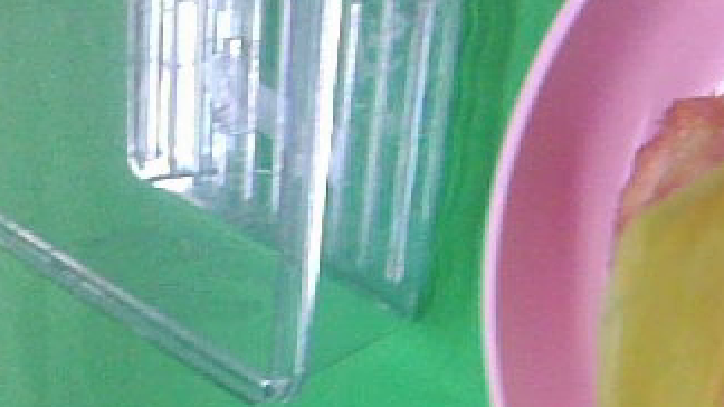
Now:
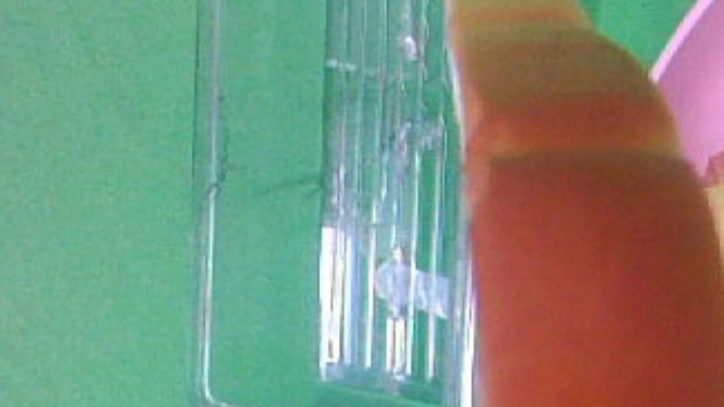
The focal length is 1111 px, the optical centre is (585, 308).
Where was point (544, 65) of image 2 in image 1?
out of view
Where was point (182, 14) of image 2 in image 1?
out of view
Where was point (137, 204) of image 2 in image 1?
out of view
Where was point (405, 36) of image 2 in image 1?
out of view
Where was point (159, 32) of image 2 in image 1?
out of view
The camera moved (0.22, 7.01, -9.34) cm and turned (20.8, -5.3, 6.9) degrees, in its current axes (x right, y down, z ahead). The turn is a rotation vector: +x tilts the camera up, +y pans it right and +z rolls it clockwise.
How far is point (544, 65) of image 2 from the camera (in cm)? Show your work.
Match in image 1: out of view, so can't triangulate
Depth ≈ 9.7 cm
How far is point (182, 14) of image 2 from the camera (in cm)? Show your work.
Match in image 1: out of view, so can't triangulate
Depth ≈ 48.3 cm
